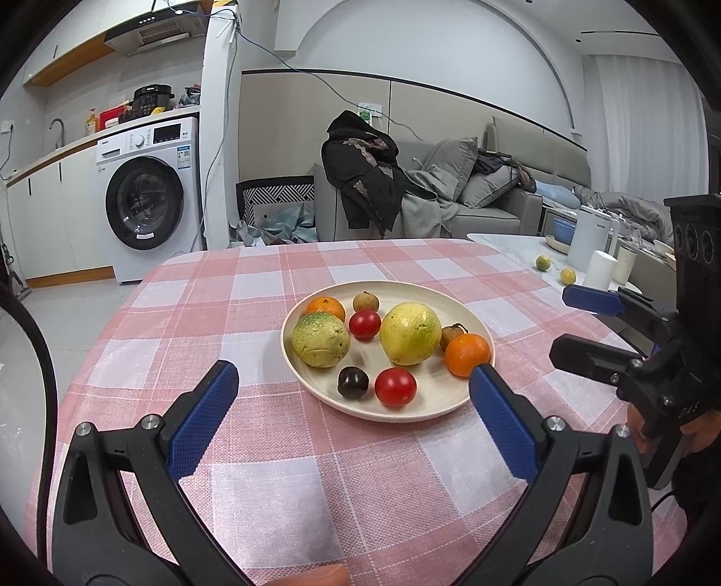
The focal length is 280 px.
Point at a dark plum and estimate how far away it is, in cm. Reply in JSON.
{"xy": [353, 382], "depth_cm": 19.6}
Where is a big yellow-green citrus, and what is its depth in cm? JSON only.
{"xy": [410, 334], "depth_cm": 21.4}
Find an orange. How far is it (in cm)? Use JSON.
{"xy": [466, 354], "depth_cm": 21.3}
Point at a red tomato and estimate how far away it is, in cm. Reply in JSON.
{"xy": [395, 386], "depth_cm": 18.6}
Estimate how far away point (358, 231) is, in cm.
115.2
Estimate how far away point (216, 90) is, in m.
0.988
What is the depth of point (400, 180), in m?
1.218
